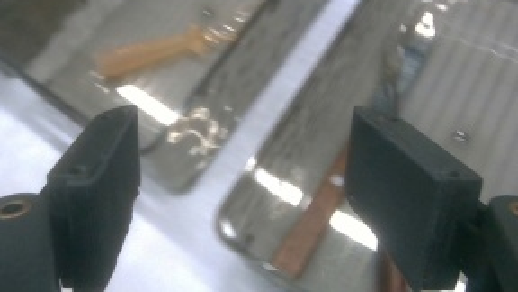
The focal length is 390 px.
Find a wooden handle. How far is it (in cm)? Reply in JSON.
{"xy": [125, 60], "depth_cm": 28.8}
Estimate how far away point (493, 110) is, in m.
0.236
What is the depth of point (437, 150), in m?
0.077
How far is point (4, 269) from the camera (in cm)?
5.3
